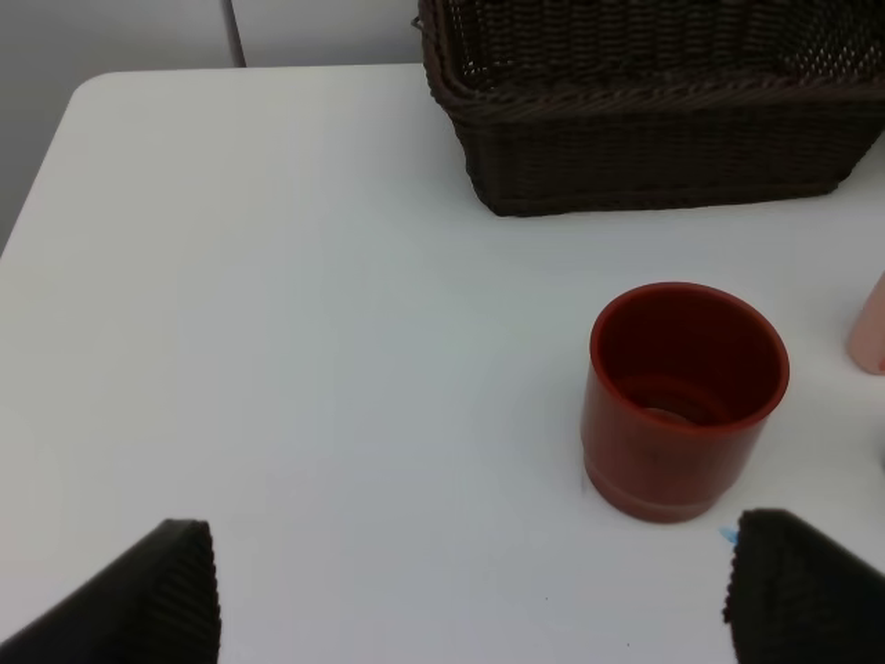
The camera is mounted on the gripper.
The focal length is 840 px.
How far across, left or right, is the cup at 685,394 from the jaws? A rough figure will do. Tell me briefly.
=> It's 12 cm right.
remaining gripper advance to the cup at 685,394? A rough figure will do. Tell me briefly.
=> 29 cm in the pointing direction.
